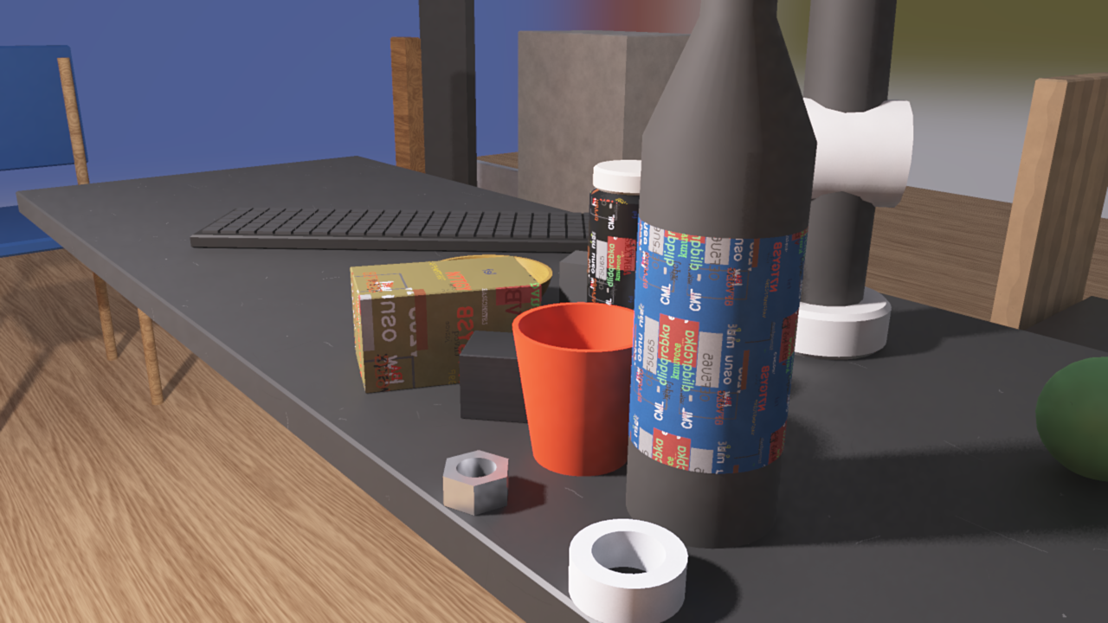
[request] I'd like the distance from the camera to the point at x=5, y=615.
[reply] 1.433 metres
[request] dist the box near x=432, y=316 to the cup near x=576, y=384?
[reply] 0.154 metres
[request] The box near x=432, y=316 and the cup near x=576, y=384: which is further from the camera?
[reply] the box
[request] Would you say the nut near x=475, y=490 lies more than 0.3 metres from where the camera is?
[reply] yes
[request] Does the point at x=912, y=254 or the keyboard near x=396, y=230 sit farther from the camera?
[reply] the point at x=912, y=254
